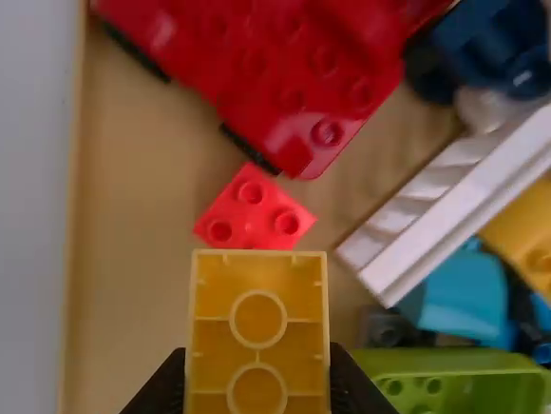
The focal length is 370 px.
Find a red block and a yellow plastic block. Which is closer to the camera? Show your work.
Red block: at (252, 214), depth ≈ 13.6 cm
Yellow plastic block: at (258, 347), depth ≈ 8.1 cm
Depths: 8.1 < 13.6
Closer to the camera: yellow plastic block
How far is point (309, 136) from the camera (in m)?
0.127
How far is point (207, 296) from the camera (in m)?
0.086
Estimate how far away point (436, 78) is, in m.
0.142
